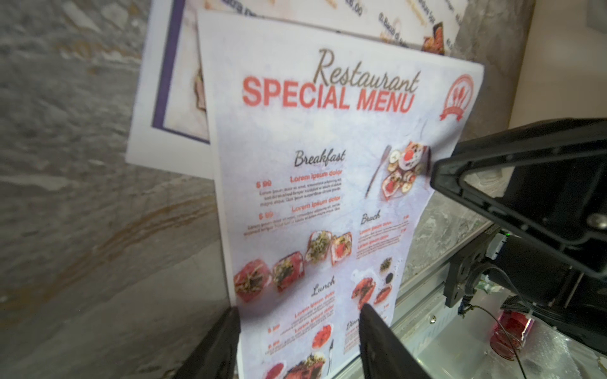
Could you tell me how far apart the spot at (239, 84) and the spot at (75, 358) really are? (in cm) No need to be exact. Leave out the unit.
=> 10
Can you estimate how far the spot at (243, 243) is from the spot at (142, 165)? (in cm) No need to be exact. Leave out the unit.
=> 4
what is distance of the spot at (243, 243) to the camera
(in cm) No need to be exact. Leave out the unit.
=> 9
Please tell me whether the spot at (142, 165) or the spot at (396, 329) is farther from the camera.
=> spot at (396, 329)
